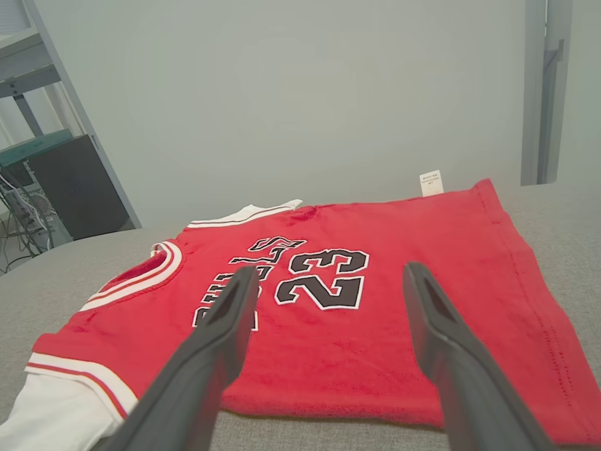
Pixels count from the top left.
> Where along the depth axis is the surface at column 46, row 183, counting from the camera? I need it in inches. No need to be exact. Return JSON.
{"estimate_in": 59}
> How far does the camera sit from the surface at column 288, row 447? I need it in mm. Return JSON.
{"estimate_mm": 198}
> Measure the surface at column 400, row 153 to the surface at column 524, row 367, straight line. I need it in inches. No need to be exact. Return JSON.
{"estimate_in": 23}
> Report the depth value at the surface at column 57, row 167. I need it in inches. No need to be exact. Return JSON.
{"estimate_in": 62}
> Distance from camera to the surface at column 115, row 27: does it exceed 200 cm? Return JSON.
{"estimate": false}
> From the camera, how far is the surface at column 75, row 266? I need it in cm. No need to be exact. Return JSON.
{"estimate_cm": 52}
